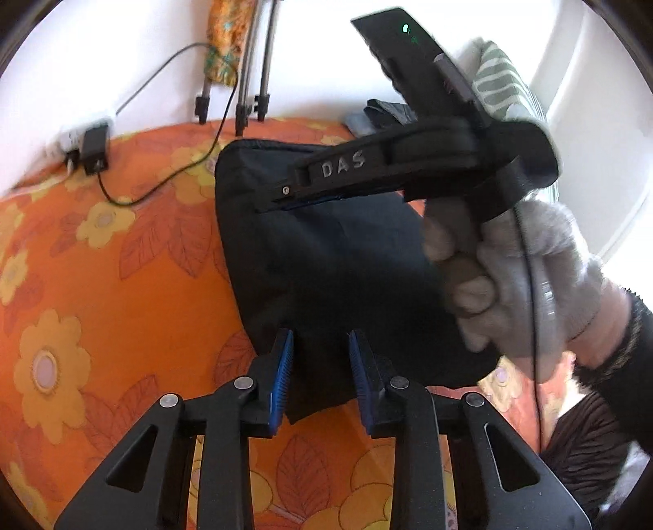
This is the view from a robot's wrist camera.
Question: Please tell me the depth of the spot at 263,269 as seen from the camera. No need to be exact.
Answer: 15 centimetres

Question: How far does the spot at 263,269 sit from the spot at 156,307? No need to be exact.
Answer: 9 centimetres

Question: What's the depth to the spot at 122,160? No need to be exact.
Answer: 24 centimetres

